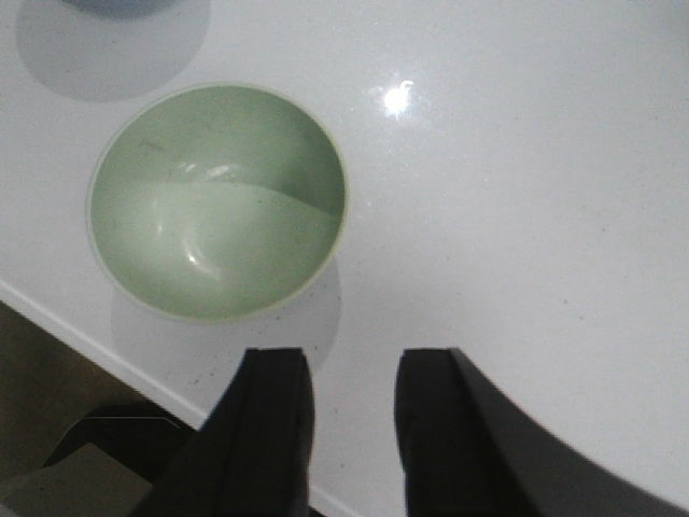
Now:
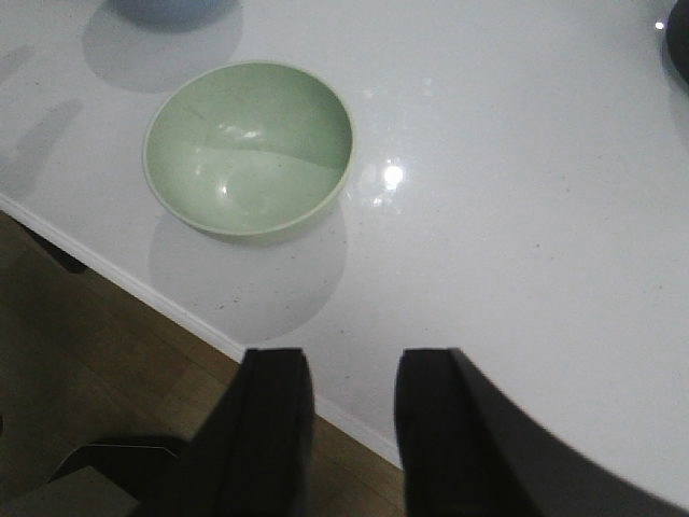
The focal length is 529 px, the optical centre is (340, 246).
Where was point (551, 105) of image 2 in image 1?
[586, 111]
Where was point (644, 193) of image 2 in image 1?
out of view
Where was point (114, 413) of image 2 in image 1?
[112, 380]
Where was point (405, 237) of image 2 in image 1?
[409, 290]
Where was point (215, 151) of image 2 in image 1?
[181, 186]
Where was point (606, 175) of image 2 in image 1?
[649, 204]
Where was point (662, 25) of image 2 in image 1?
out of view
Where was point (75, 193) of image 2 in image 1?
[18, 239]
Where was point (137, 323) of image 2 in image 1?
hidden
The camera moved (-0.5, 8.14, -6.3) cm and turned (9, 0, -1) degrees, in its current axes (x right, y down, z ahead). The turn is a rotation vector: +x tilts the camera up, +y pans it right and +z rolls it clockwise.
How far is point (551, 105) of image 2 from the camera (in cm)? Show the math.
In image 1: (586, 111)
Lens distortion: small
Corrected for the turn = (586, 111) rotated by (-9, 0, 1) degrees = (581, 201)
Disparity in y = 201 − 105 = 96 px
Pixels from centre = 201 − 246 = -45 px
Depth = (focal length × move down − pixels from centre × move ahead) / disparity = (529 × 8.14 − (-45) × (-6.3)) / 96 = (4306.06 − 283.5) / 96 = 4022.56 / 96 = 41.9 cm
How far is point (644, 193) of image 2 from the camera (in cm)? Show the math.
In image 1: out of view, so can't triangulate
Estimated depth ≈ 38.4 cm
